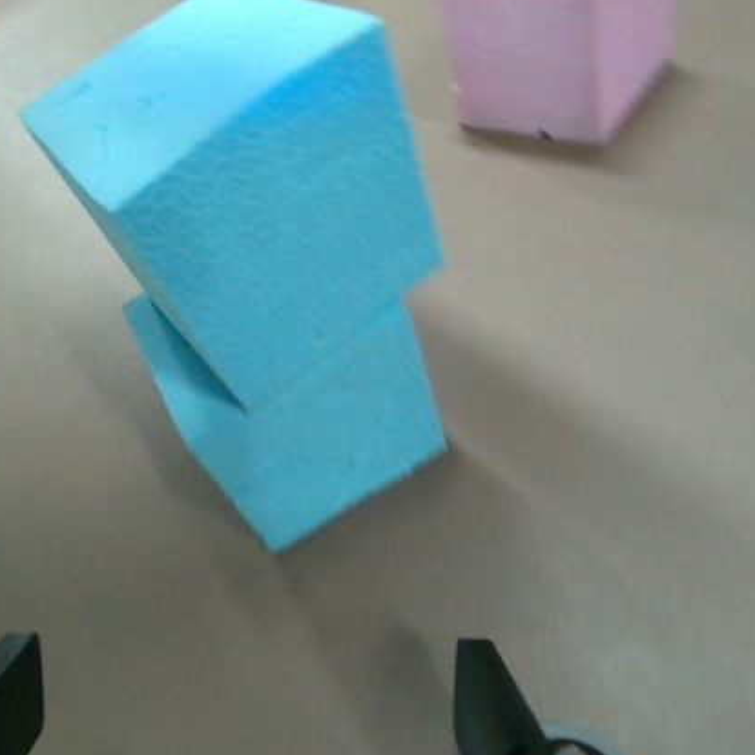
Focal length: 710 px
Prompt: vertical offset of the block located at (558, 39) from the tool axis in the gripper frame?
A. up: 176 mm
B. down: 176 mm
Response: A

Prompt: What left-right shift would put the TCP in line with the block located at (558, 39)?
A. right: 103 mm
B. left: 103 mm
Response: A

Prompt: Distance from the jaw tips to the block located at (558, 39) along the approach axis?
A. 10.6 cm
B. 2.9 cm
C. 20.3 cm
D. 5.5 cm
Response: A

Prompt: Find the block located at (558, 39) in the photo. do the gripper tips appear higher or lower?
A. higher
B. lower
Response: B

